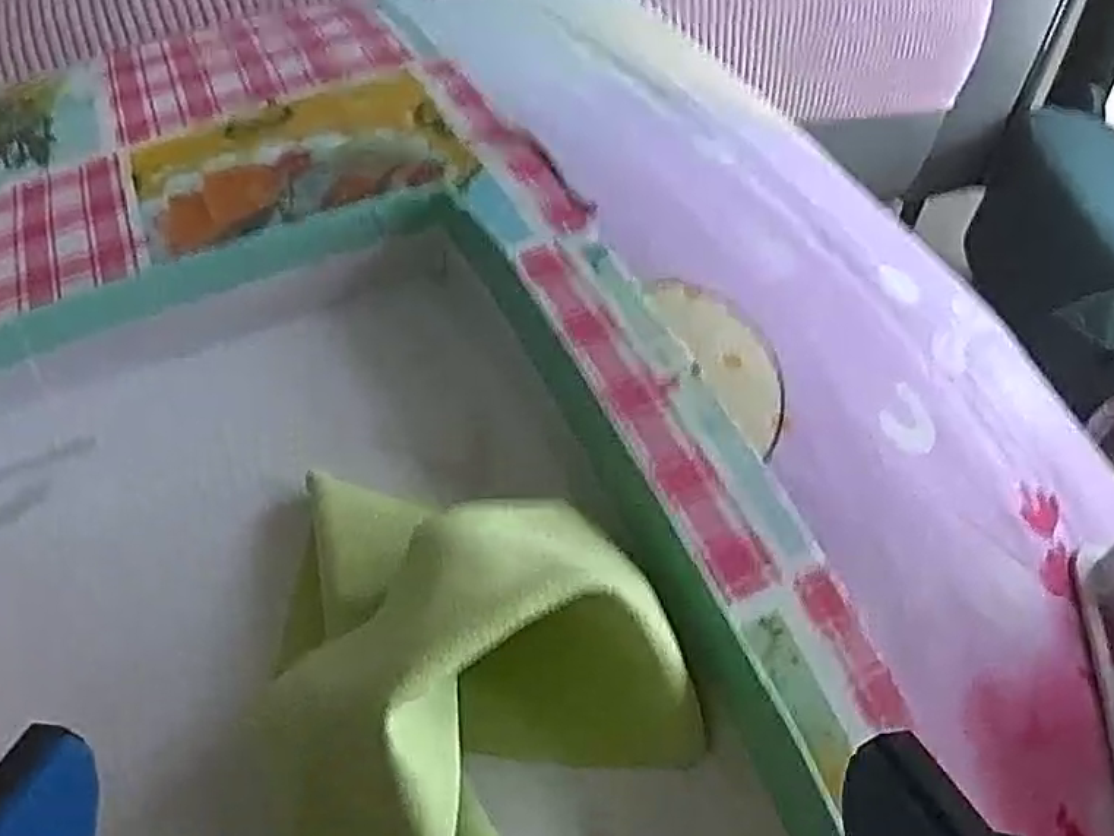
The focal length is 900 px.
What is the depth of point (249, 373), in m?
0.242
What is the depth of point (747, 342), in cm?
24.8
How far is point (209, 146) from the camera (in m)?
0.314
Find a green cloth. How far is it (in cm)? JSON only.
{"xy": [499, 629], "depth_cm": 14.3}
